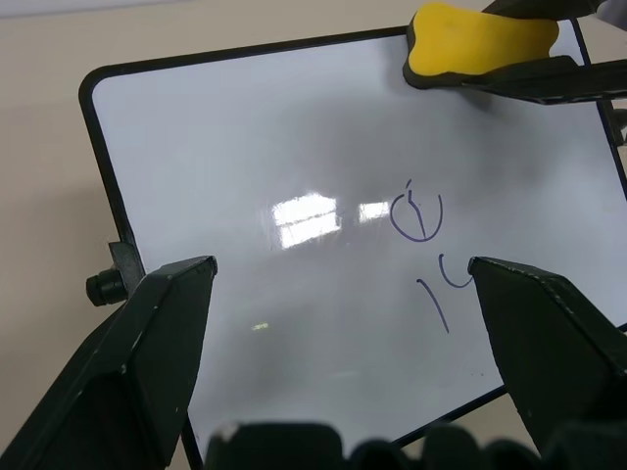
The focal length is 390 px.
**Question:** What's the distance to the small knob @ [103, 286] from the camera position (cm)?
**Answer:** 14.7 cm

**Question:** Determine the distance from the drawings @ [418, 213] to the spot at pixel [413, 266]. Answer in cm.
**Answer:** 2.7 cm

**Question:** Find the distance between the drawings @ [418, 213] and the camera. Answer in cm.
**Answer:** 19.8 cm

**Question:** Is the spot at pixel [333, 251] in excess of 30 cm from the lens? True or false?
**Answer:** false

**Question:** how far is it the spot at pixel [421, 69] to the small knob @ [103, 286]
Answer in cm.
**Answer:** 17.2 cm

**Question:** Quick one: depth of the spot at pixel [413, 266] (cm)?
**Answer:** 19.5 cm

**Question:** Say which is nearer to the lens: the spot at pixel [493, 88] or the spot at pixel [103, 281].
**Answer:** the spot at pixel [103, 281]

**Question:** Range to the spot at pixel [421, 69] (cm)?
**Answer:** 18.7 cm

